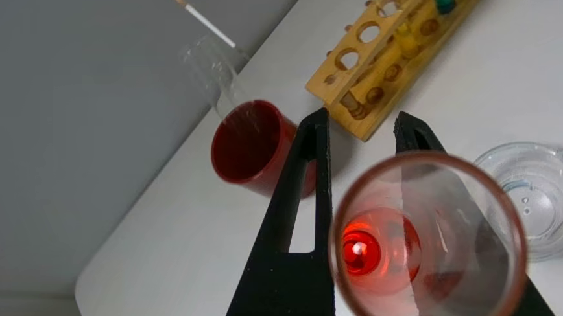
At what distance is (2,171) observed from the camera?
0.47m

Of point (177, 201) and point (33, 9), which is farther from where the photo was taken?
point (177, 201)

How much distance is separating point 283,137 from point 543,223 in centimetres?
22.2

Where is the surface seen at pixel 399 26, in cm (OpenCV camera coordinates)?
(10.7, -11.9, 36.4)

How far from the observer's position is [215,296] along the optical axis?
1.536 feet

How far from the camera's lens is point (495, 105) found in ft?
1.18

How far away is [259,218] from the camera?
466 mm

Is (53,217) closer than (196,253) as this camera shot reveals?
No

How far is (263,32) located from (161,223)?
10.93 inches

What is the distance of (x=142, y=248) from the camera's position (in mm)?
555

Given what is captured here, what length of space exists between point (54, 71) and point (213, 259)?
0.26m

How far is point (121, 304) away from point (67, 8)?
34.8 cm

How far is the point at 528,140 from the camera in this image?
334 mm

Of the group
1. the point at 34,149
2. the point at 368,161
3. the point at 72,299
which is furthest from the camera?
the point at 72,299

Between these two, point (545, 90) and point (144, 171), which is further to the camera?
point (144, 171)

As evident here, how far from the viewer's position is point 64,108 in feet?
1.53

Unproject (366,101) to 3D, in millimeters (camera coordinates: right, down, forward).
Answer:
(87, -57, 419)

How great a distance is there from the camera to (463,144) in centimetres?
36.5

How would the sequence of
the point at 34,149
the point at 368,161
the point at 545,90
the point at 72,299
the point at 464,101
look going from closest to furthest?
the point at 545,90
the point at 464,101
the point at 368,161
the point at 34,149
the point at 72,299

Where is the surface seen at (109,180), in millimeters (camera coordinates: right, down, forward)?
(-212, 28, 551)

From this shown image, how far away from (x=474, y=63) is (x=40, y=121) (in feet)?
1.46

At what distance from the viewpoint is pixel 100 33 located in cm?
44.3

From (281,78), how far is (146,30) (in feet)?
0.52
